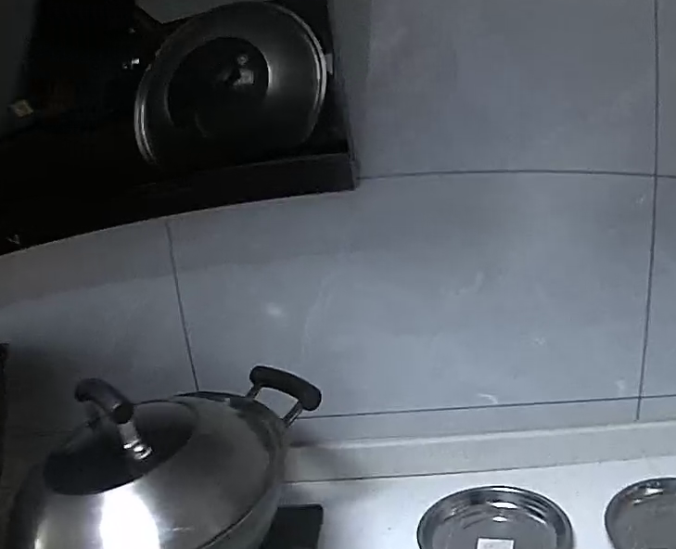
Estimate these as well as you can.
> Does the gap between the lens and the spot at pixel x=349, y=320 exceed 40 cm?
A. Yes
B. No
A
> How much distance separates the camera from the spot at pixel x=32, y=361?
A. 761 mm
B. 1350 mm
A
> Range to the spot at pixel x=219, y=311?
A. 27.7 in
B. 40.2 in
A
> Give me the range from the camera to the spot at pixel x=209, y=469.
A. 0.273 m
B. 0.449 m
B
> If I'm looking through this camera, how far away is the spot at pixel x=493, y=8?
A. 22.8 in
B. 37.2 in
A
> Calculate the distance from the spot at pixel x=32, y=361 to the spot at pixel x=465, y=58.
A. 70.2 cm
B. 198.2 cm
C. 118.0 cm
A
